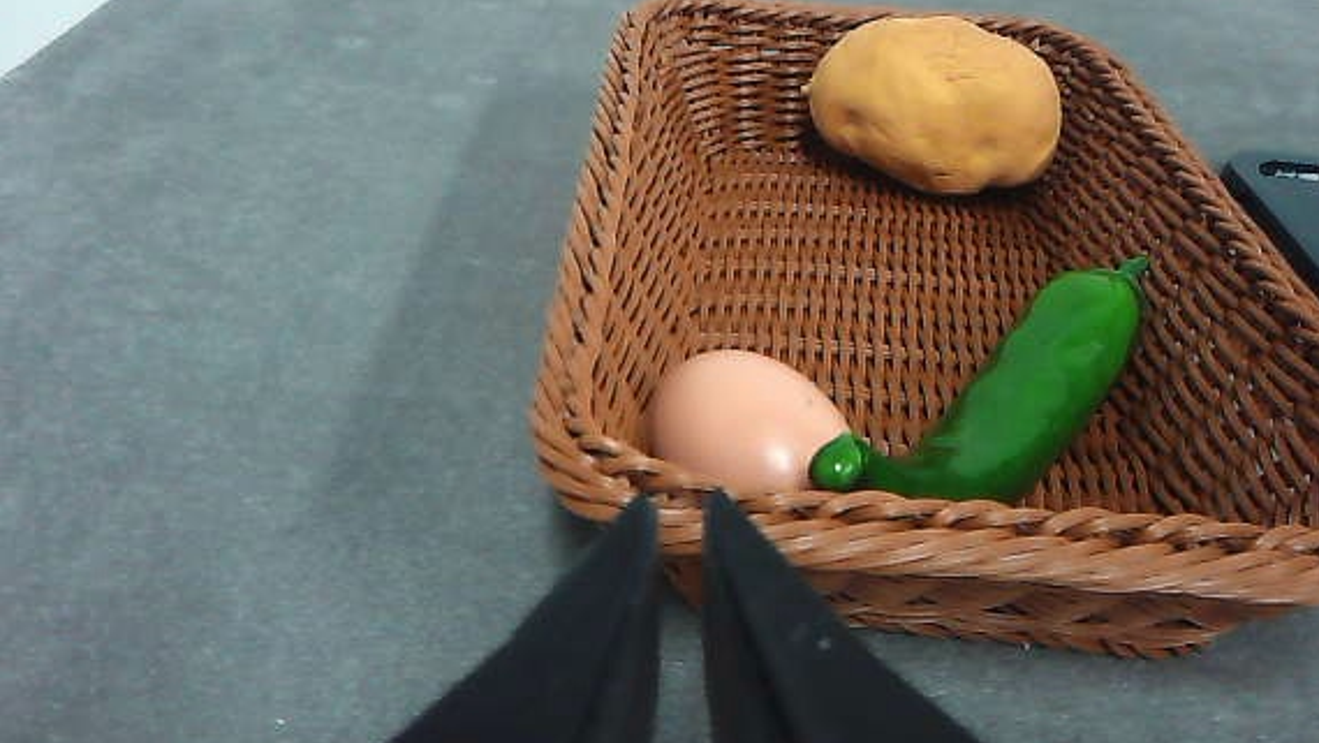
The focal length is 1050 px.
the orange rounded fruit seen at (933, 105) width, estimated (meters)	0.064
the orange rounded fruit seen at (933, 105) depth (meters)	0.375
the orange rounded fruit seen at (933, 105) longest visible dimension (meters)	0.093
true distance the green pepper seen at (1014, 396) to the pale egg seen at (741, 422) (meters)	0.078
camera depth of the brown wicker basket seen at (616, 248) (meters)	0.275
